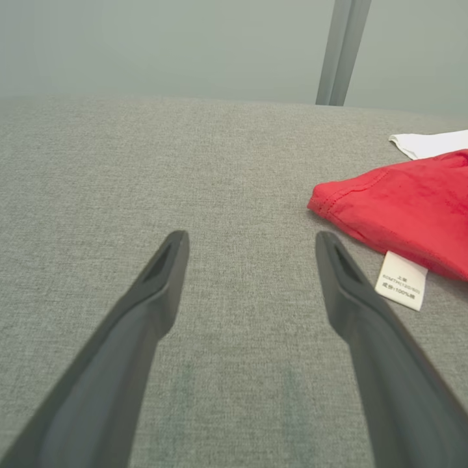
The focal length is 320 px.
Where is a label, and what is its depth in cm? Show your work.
Pixel: (400, 285)
Edges: (381, 271), (423, 289)
Span in the image = sqrt((423 - 381)^2 + (289 - 271)^2) = 46 px
True span ≈ 2.6 cm
Distance from the camera = focal length * true span / span in the image = 320 * 2.6 / 46 = 18.1 cm
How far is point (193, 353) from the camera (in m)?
0.152
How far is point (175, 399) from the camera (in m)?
0.138
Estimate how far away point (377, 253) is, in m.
0.200
